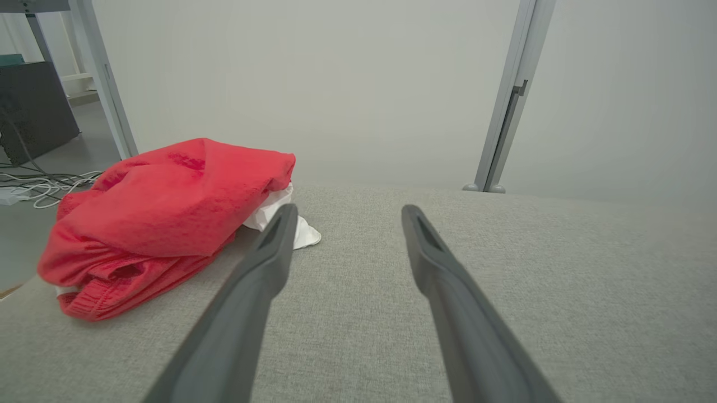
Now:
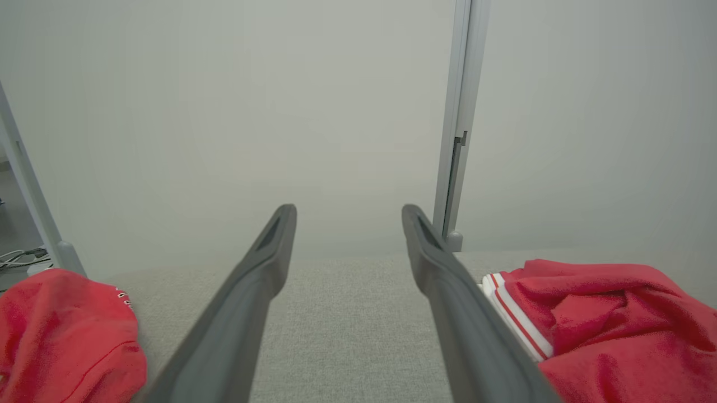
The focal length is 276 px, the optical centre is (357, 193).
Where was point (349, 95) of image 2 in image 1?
[410, 34]
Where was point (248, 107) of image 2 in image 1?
[311, 41]
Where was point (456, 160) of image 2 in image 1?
[511, 111]
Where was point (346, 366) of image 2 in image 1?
[395, 249]
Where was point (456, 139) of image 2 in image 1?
[514, 88]
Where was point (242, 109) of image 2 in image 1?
[305, 43]
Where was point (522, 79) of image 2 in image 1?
[597, 27]
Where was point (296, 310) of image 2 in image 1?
[351, 211]
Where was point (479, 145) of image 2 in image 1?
[538, 96]
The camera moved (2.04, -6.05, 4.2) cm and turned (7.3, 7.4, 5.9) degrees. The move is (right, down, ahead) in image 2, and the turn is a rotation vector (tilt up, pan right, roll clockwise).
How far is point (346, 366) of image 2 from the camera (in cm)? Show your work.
Match in image 1: (395, 249)
Lens distortion: small
Without the rotation = (395, 249) rotated by (-7.3, -7.4, -5.9) degrees = (367, 283)
Disparity in y = 283 − 366 = -83 px
Pixels from centre = 283 − 193 = 90 px
Depth = (focal length × move down − pixels from centre × move ahead) / disparity = (276 × (-6.05) − 90 × 4.2) / (-83) = (-1669.8 − 378) / (-83) = -2047.8 / (-83) = 24.7 cm
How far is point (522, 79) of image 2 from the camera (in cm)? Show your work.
Match in image 1: (597, 27)
Lens distortion: too large to triangulate
Estimated depth ≈ 58.3 cm
